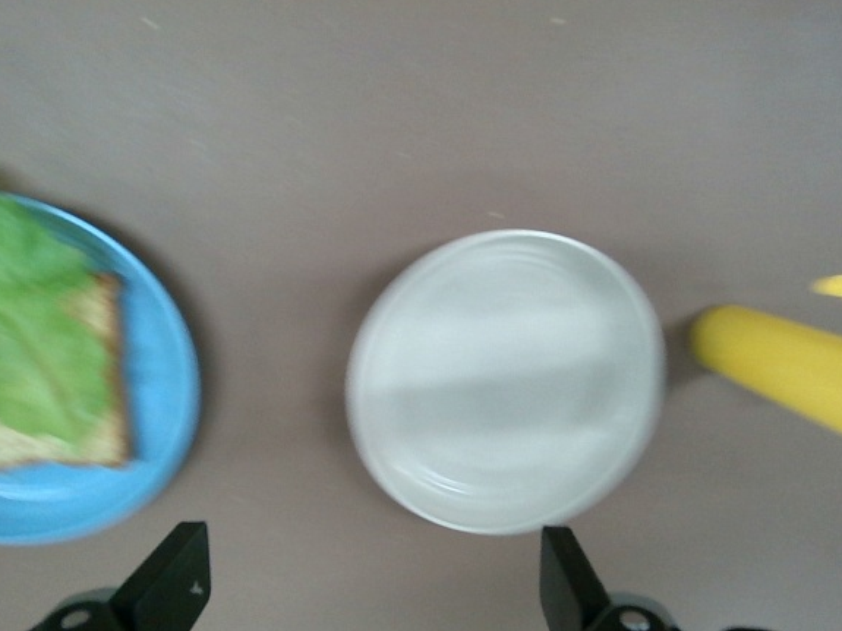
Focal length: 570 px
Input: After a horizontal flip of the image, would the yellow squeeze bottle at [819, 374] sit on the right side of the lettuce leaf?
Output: No
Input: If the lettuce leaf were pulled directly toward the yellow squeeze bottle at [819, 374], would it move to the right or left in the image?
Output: Right
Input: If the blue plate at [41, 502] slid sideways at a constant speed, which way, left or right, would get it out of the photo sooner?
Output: Left
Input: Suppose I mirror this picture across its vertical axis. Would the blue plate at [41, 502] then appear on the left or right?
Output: Right
